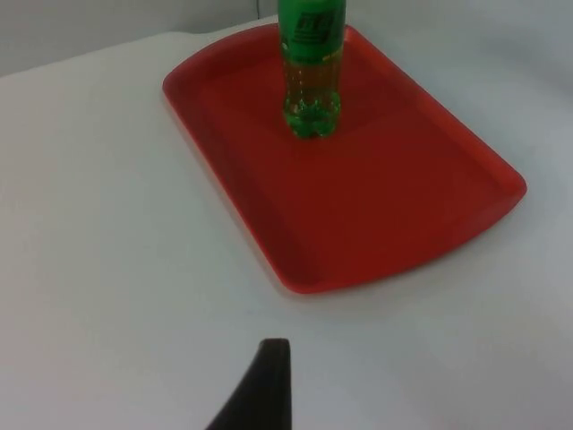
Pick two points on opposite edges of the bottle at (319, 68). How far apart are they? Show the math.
True span ≈ 5.4 cm
Opposite edges: (284, 68), (339, 68)
Span in pixels = 339 - 284 = 55 px
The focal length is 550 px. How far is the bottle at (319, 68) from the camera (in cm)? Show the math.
Depth = focal length × true span / span in pixels = 550 × 5.4 / 55 = 54.0 cm
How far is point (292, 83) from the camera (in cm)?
54.4
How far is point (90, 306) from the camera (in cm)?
45.9
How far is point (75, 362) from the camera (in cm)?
42.6
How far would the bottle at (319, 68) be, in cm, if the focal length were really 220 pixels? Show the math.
Depth = focal length × true span / span in pixels = 220 × 5.4 / 55 = 21.6 cm
